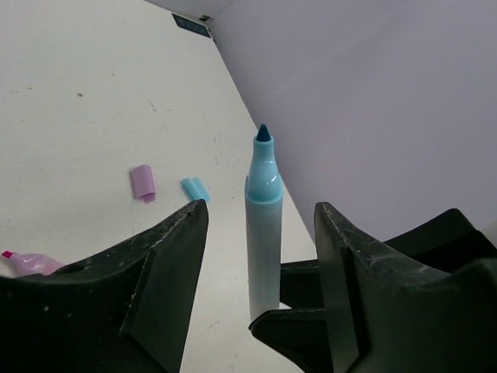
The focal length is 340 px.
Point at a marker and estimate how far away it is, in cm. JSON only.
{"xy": [263, 182], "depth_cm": 12.5}
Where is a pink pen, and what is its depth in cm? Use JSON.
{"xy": [28, 264], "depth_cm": 28.5}
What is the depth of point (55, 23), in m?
0.433
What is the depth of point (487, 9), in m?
0.585
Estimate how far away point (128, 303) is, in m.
0.070
